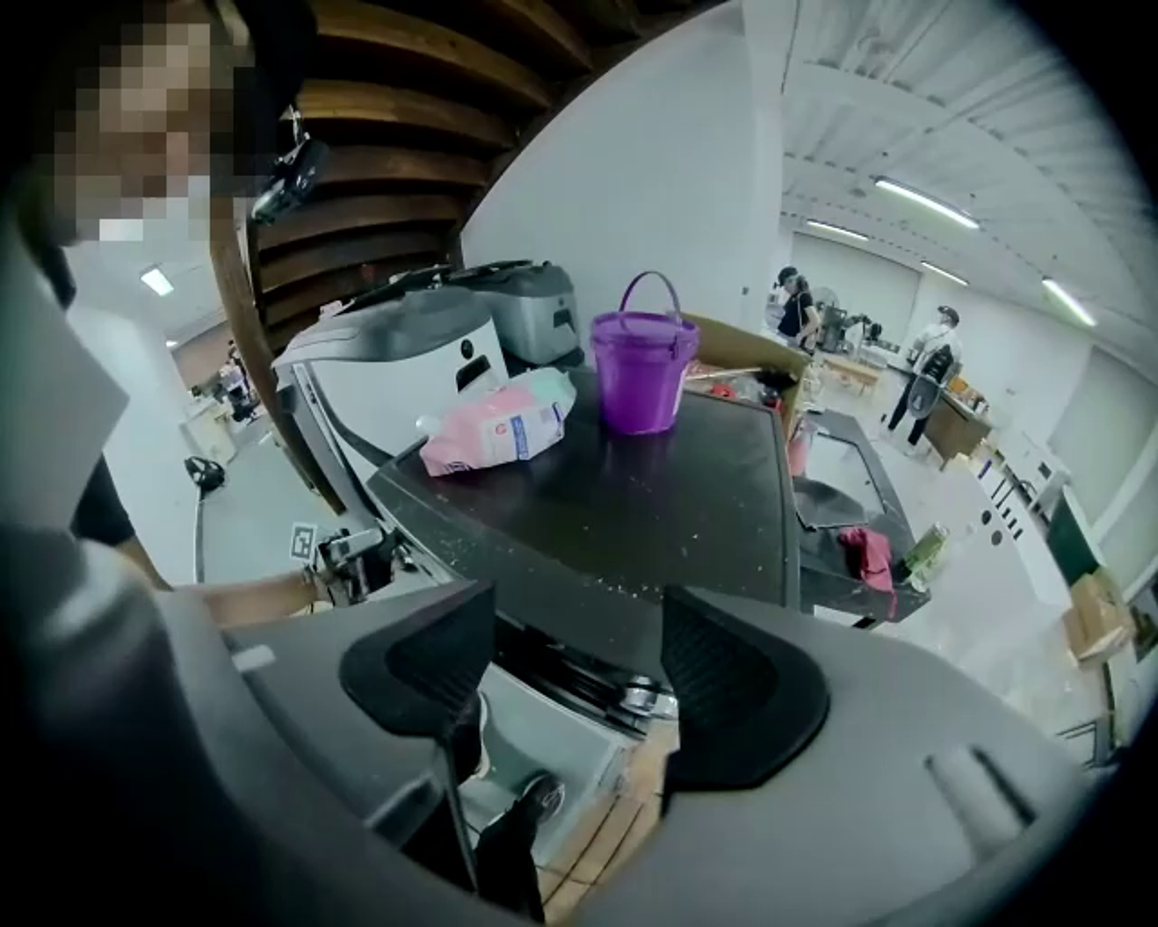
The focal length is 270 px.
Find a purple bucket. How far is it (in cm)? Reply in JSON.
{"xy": [645, 352], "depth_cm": 34.5}
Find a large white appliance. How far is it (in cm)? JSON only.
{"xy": [359, 377], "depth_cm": 48.5}
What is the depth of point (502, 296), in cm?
99.4
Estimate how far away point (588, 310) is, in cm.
142.9
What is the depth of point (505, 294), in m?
0.990
